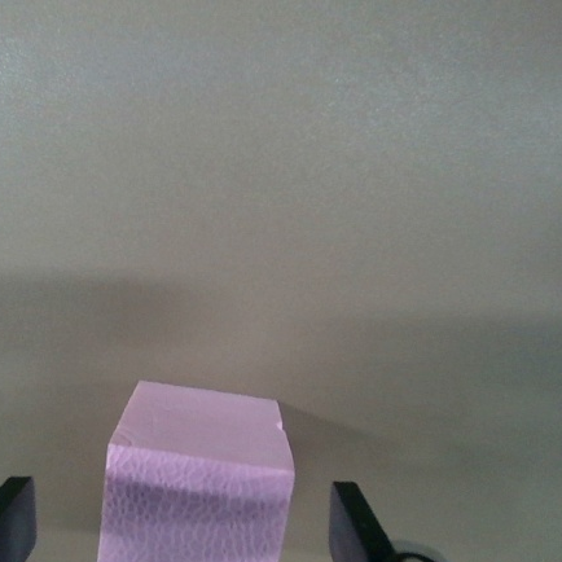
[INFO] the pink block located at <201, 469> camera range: 0.151 m
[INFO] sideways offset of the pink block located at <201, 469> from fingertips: right by 0.006 m
